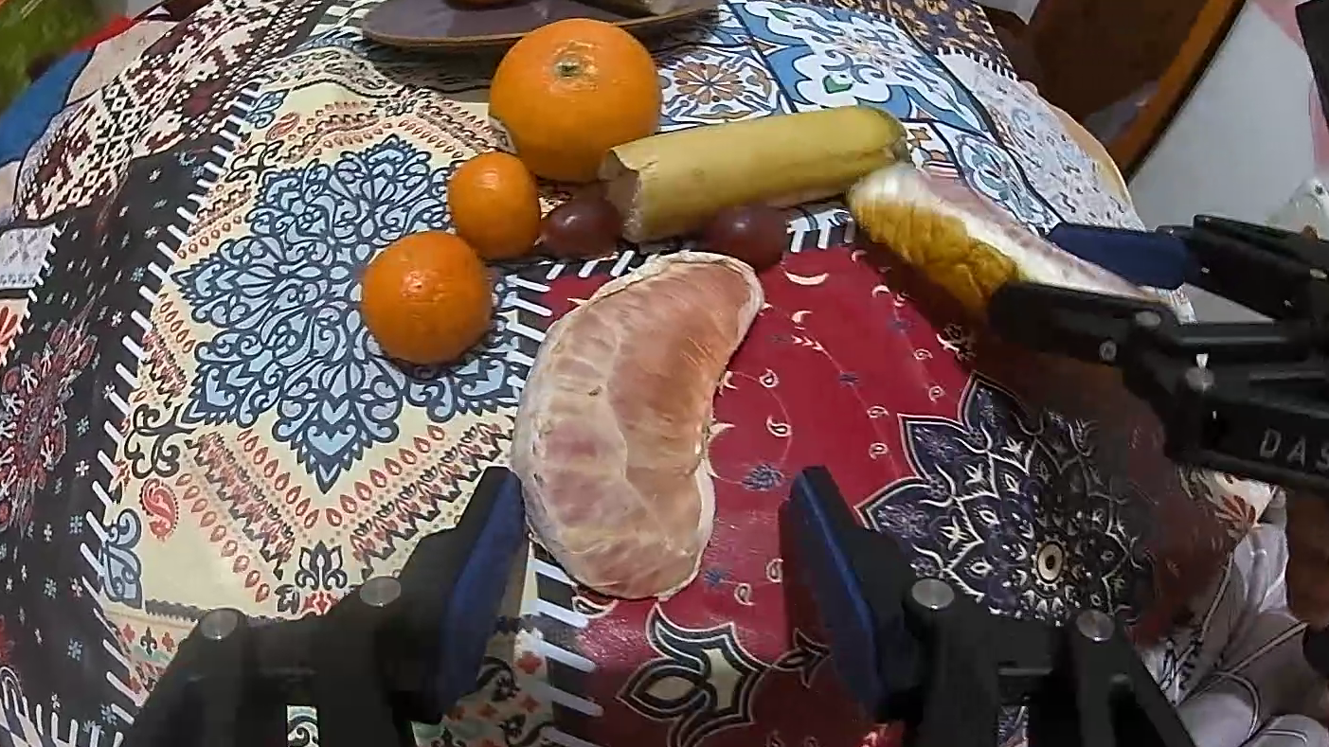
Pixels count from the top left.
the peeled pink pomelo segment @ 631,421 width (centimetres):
4.5
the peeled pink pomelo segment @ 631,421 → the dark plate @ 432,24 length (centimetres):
25.4
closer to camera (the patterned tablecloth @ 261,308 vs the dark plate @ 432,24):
patterned tablecloth
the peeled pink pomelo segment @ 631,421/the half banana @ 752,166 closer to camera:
peeled pink pomelo segment
